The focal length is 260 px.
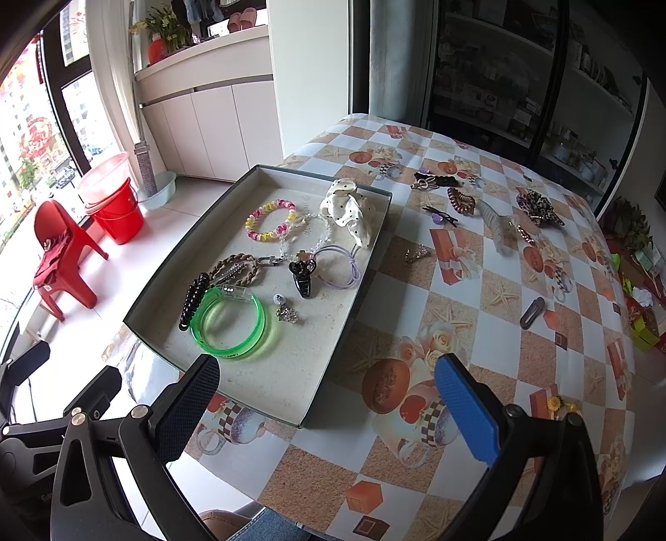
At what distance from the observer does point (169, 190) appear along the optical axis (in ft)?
4.281

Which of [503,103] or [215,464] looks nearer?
[215,464]

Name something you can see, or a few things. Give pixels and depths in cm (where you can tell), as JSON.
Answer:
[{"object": "green bangle", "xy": [233, 326]}, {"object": "leopard scrunchie", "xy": [539, 208], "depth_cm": 32.2}, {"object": "brown snap clip", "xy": [532, 311], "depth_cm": 23.9}, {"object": "white dotted scrunchie", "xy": [350, 210], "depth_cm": 26.8}, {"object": "plant", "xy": [633, 225]}, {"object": "shallow grey box", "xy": [333, 362]}]

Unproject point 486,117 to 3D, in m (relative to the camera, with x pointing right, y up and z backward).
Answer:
(0.633, 0.660, -0.703)

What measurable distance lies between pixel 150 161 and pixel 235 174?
691 mm

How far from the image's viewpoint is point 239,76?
736 millimetres

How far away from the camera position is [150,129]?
1113 millimetres

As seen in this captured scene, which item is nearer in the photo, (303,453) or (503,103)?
(303,453)

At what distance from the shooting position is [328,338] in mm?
235

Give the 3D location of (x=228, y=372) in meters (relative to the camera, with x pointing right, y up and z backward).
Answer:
(-0.090, -0.081, -0.214)

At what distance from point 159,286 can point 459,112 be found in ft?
3.653

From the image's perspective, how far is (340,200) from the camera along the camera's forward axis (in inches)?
10.61

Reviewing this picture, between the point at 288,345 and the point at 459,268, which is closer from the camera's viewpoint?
the point at 288,345

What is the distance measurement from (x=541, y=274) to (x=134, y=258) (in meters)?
1.568

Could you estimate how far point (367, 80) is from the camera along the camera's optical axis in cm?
55.2

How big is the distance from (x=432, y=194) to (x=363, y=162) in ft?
0.450

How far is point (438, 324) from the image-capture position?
0.793ft

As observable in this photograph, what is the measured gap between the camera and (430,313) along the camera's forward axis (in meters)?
0.249
